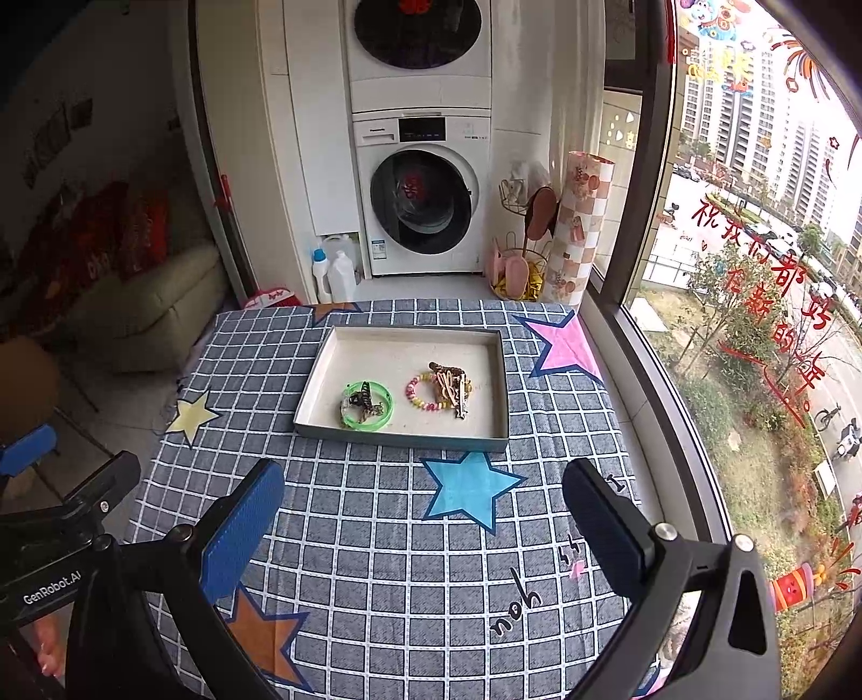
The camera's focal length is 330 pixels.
[request] Real-world size check: the washer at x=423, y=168 or the tray at x=390, y=356, which is smaller?
[reply] tray
[request] Horizontally speaking, does the patterned roll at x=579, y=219 need to move left or right to be in the middle of the image?
[reply] left
[request] In the image, should the washer move up or down to reach the blue star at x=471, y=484?
[reply] down
